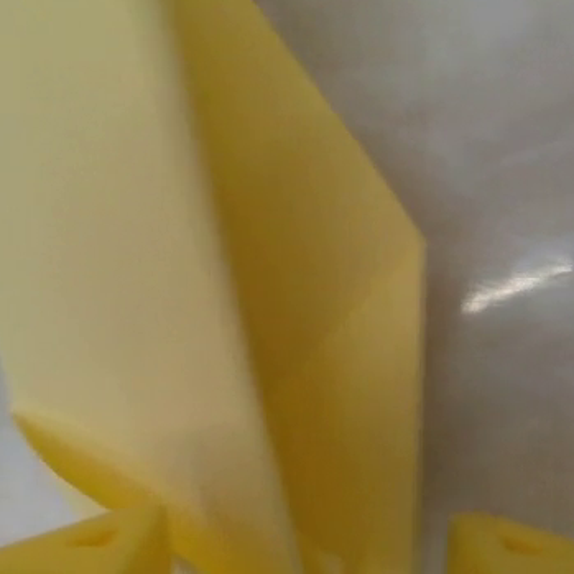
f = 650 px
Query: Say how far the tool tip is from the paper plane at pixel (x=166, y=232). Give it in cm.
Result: 5 cm
